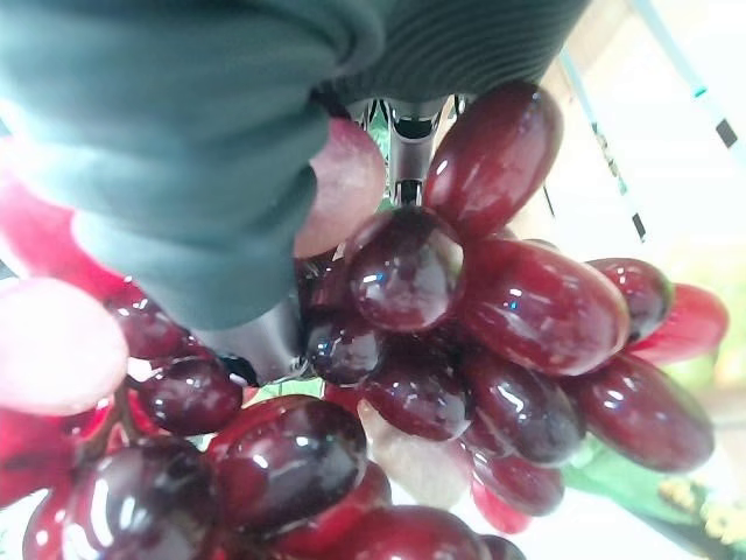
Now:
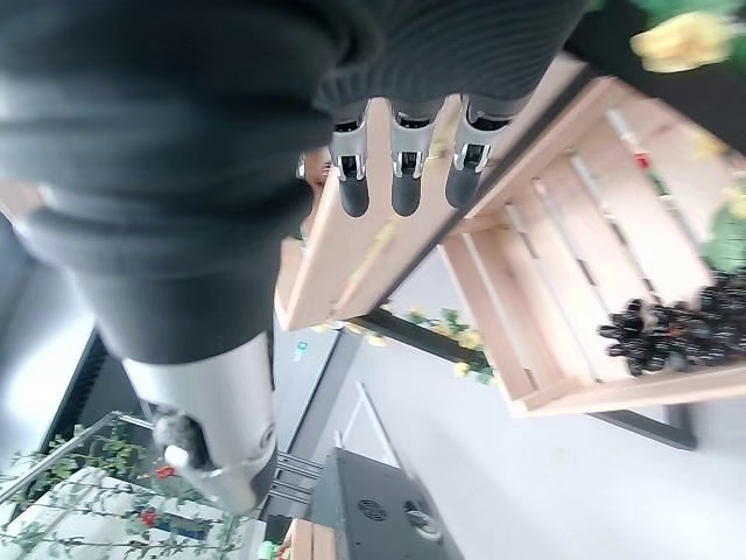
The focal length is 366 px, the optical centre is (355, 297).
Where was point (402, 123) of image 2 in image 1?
moved
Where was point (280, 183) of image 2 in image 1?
on the gripper
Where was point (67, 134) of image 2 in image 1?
moved
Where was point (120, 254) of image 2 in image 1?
moved
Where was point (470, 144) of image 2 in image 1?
moved
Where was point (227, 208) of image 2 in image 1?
on the gripper
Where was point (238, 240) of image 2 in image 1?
on the gripper
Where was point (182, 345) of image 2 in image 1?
on the gripper
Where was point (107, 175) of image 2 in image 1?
moved
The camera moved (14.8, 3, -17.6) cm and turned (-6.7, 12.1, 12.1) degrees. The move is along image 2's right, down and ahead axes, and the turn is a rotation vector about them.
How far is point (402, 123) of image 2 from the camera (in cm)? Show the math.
Same point in image 1: it moved, so can't triangulate
Depth by eye ≈ 13.7 cm
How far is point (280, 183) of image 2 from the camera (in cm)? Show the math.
Same point in image 1: it moves with the camera, so can't triangulate
Depth by eye ≈ 6.0 cm
